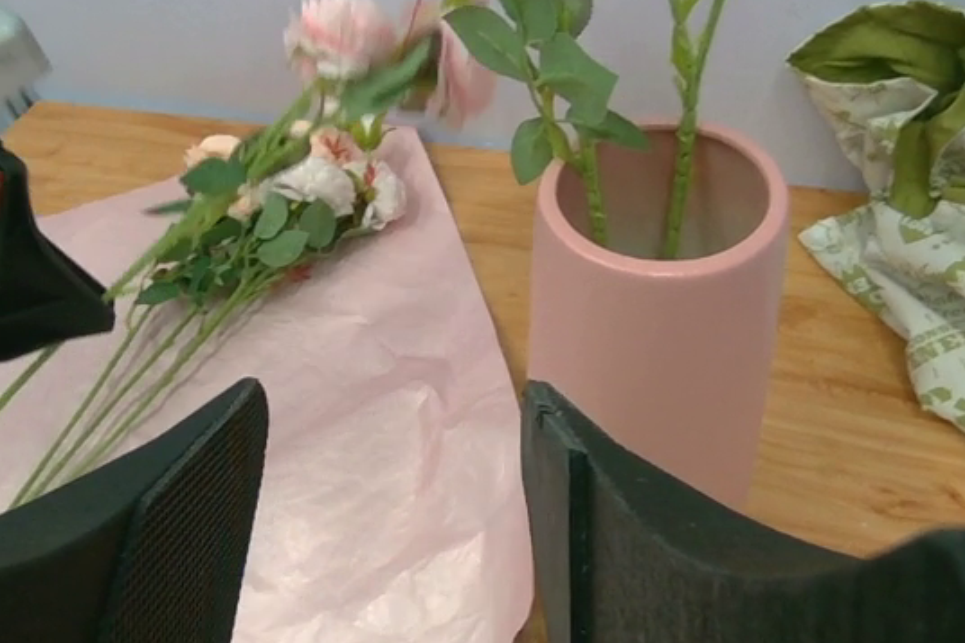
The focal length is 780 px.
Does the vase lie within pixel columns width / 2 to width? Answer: Yes.
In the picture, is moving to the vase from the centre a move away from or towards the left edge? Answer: Away from.
